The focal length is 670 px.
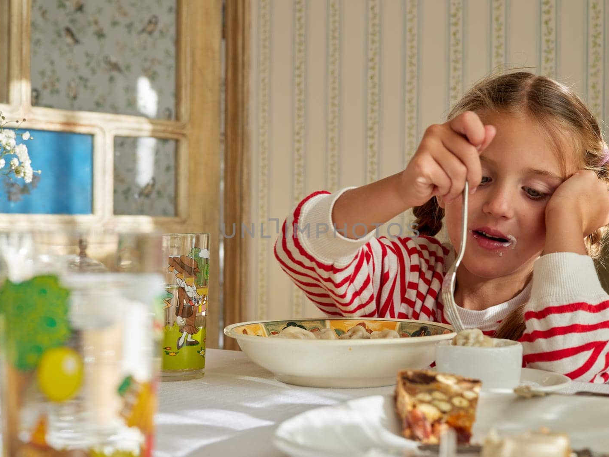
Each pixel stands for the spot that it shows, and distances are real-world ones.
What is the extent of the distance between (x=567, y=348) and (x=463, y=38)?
5.02 feet

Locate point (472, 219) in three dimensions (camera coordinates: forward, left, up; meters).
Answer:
(1.06, -0.27, 0.01)

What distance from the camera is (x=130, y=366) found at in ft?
0.99

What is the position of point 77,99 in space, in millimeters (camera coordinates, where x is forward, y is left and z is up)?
(2203, 744, 422)

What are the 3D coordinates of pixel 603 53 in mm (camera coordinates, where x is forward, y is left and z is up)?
(1825, -826, 483)

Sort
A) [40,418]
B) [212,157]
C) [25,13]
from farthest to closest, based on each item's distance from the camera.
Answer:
[212,157], [25,13], [40,418]

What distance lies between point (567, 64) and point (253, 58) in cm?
119

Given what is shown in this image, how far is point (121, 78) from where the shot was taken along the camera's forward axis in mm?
2298

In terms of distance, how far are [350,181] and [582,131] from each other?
1.26 metres

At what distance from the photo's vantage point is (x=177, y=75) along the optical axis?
2.42 m

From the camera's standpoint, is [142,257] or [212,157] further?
[212,157]

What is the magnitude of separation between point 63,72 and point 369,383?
6.24ft

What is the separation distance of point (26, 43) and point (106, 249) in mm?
2026

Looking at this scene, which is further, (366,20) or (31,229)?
(366,20)

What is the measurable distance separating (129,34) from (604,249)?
1.69 metres

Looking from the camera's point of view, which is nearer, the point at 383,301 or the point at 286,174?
the point at 383,301

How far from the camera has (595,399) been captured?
0.40 metres

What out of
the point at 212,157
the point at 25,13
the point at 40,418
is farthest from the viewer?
the point at 212,157

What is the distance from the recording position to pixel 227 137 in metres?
2.56

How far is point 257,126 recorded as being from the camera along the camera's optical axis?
8.48 ft

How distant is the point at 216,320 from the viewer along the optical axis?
255 centimetres

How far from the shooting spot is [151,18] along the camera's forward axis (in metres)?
2.36

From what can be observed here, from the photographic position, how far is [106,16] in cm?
227
